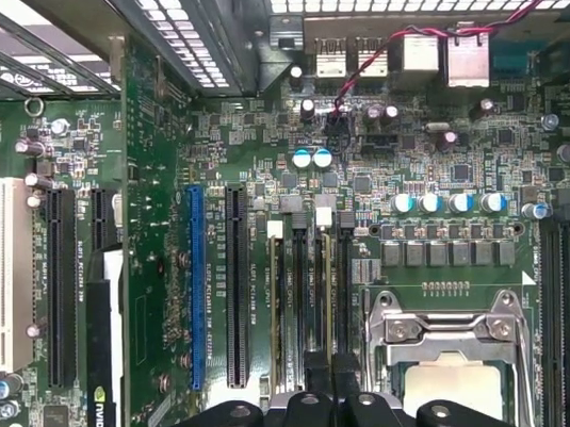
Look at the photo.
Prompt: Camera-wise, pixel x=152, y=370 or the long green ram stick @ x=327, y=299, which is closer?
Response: pixel x=152, y=370

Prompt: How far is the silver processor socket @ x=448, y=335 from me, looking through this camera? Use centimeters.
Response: 19

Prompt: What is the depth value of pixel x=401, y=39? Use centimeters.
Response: 17

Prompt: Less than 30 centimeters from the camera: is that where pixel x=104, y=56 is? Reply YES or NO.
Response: YES

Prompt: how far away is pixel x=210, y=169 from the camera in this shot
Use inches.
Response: 8

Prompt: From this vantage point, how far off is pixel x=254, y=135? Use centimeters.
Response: 20

